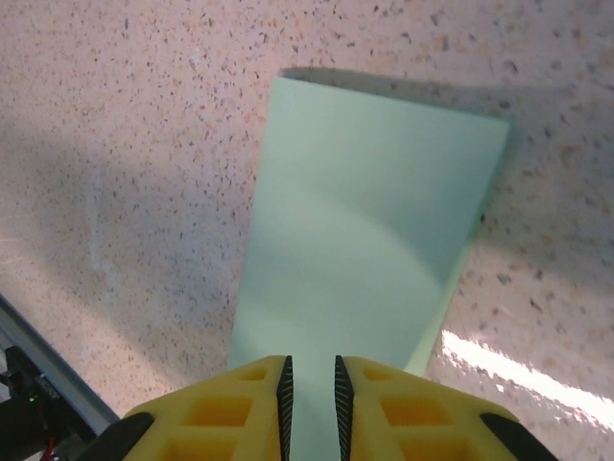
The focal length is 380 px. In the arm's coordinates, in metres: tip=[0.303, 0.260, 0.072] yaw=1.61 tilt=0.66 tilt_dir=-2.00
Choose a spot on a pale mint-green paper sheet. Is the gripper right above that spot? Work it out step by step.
Pale mint-green paper sheet: at (371, 184)
Where the gripper would land: (406, 300)
Gap right in the picture ≈ -0.015 m
Gap up in the picture ≈ 0.044 m
Picture right, in the arm's axes = (cos(yaw), sin(yaw)) = (cos(1.61), sin(1.61)) = (-0.039, 0.999)
Picture up, in the arm's axes = (-sin(yaw), cos(yaw)) = (-0.999, -0.039)
Move = gap right · picture right + gap up · picture up = -0.015 · (-0.039, 0.999) + 0.044 · (-0.999, -0.039) = (-0.043, -0.017) m
Goal = tip + move = (0.303, 0.260) + (-0.043, -0.017) = (0.260, 0.243) m
Length of the move = √((-0.043)² + (-0.017)²) = 0.046 m
Lined up (within 0.02 m)? 0.046 ≥ 0.02, so no
